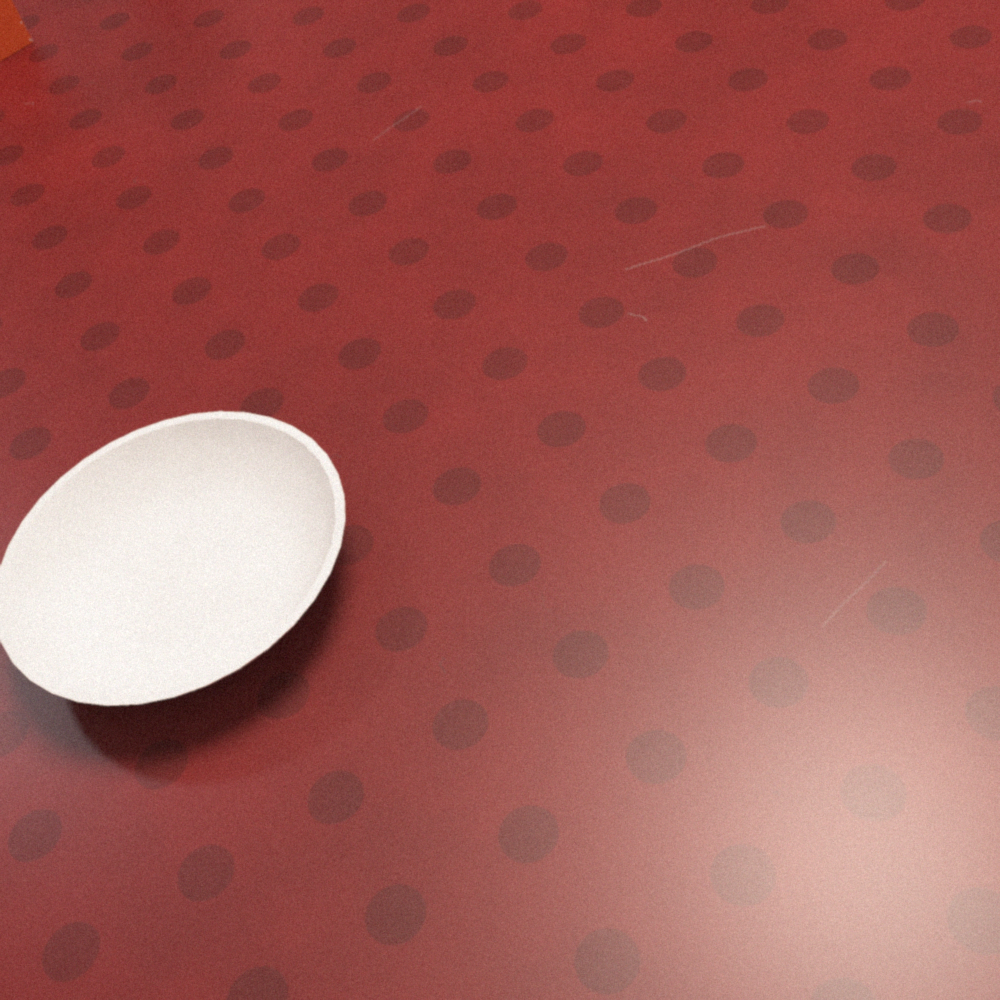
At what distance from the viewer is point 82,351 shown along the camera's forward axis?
0.515 metres

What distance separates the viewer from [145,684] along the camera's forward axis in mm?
391

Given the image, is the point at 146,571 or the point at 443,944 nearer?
the point at 443,944

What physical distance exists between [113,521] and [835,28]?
0.359m

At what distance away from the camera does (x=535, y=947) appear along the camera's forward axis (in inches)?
12.88

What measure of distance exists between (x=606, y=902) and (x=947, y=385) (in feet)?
0.654

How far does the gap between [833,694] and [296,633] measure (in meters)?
0.162

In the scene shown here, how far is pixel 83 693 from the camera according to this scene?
0.379 m

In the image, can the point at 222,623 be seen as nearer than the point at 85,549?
Yes

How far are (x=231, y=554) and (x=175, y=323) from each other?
0.429 feet

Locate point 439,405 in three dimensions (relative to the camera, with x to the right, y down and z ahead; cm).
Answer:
(-2.1, -3.3, 45.6)

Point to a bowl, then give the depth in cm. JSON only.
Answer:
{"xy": [170, 558], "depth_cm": 43.0}

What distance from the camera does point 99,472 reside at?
0.443 m

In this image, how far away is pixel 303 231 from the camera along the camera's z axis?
53.6 cm

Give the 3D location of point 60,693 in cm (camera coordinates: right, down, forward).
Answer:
(-12.8, 5.6, 38.1)

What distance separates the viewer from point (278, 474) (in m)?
0.435

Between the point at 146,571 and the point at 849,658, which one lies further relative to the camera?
the point at 146,571

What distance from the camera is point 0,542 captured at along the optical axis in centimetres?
45.6
